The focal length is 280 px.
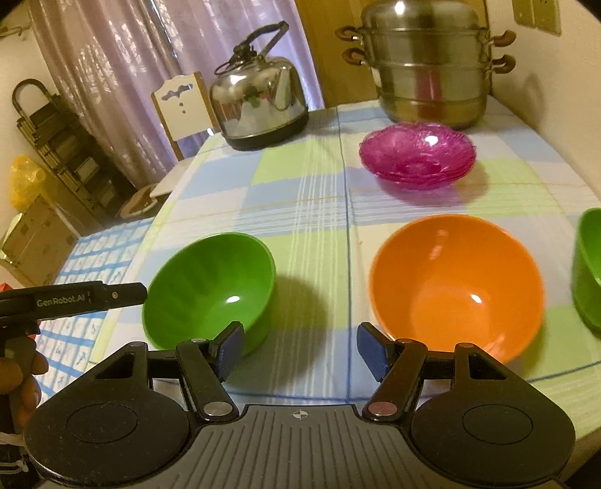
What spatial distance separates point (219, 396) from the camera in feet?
0.20

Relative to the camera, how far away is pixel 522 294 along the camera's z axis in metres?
0.18

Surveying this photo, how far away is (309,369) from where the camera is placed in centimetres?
26.6

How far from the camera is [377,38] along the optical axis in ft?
1.31

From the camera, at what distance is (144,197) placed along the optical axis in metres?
1.92

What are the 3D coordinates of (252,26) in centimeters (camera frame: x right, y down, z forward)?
(-26.0, -131.6, 115.7)

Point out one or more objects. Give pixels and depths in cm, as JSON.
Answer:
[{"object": "orange bowl", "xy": [456, 281], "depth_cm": 25.5}, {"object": "green bowl", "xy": [210, 285], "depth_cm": 33.7}, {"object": "steel kettle", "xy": [259, 101], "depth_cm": 54.2}, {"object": "steel steamer pot", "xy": [428, 63], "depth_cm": 38.0}]

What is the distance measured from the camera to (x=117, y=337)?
1.178 feet

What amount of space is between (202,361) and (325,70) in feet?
2.56

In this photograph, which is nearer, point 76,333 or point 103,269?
point 76,333

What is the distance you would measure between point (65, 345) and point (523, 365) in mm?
1297

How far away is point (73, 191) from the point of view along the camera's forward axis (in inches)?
61.20

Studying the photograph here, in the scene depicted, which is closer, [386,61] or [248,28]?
[386,61]

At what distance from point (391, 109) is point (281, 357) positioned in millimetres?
533

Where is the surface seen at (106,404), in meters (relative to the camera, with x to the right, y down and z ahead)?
(-0.046, 0.035, 0.049)

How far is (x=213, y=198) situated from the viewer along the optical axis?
0.53 metres

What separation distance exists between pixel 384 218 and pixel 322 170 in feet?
0.59

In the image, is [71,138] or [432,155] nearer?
[432,155]
